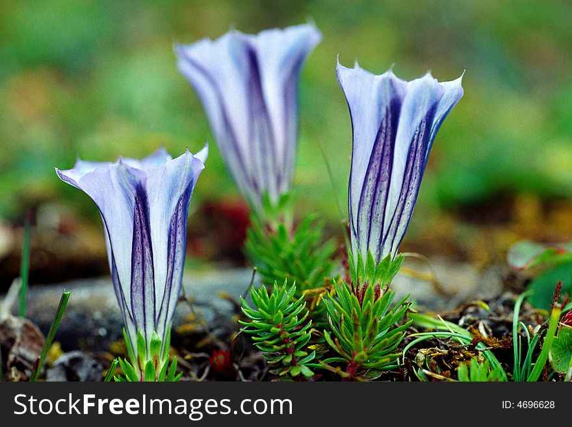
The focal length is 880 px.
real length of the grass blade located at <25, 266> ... 1.0 inches
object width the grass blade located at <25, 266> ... 0.1 inches
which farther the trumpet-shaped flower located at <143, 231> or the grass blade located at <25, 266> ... the grass blade
